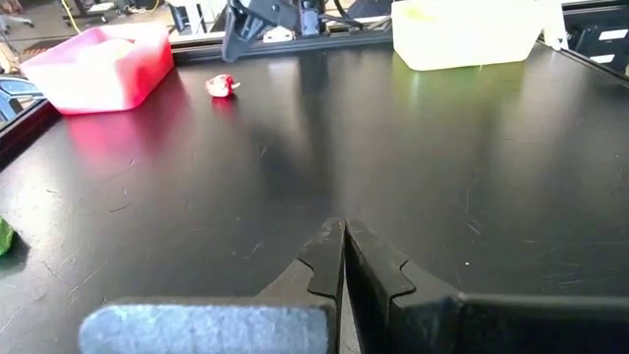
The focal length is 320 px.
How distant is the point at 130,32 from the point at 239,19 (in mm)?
280

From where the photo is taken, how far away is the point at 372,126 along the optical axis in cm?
34.1

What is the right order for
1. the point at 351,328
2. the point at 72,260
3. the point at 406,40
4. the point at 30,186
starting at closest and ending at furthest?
1. the point at 351,328
2. the point at 72,260
3. the point at 30,186
4. the point at 406,40

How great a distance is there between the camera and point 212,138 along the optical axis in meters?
0.348

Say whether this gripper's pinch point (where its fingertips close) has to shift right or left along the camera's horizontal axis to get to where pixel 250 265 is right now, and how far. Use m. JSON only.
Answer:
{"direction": "left", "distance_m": 0.055}

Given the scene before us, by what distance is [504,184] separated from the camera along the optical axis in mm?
257

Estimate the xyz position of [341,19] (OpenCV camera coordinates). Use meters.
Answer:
(0.043, -0.279, 0.552)

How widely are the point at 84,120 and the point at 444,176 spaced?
43.7 cm

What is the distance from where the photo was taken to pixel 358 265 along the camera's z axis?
82 mm

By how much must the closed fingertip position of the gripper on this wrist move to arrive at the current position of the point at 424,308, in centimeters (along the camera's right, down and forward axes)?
(0.6, 0.0, -6.1)

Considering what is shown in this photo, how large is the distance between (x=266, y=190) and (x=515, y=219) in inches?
7.59

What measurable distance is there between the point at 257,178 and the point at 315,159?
0.187 ft

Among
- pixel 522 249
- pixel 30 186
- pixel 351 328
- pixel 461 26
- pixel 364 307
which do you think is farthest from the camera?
pixel 461 26

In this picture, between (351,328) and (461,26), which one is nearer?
(351,328)

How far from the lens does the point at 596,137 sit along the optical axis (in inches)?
11.69

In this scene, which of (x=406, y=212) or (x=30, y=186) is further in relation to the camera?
(x=30, y=186)

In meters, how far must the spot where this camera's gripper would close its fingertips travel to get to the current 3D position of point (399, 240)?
0.124

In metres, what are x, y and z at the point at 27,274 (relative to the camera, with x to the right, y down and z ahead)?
(-0.205, 0.067, 0.223)

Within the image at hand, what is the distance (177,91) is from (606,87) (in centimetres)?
54.6

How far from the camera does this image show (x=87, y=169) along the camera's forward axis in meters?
0.319

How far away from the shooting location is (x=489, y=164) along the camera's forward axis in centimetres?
27.8

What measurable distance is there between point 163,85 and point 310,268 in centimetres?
49.6

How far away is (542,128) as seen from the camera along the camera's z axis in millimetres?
315

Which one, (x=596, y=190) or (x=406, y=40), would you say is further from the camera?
(x=406, y=40)

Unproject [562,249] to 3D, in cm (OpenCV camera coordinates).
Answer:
(16.1, 4.6, 20.6)

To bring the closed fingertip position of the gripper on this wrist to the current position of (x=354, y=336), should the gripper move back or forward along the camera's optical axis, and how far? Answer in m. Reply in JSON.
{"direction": "forward", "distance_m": 0.065}

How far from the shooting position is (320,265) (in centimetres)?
7.0
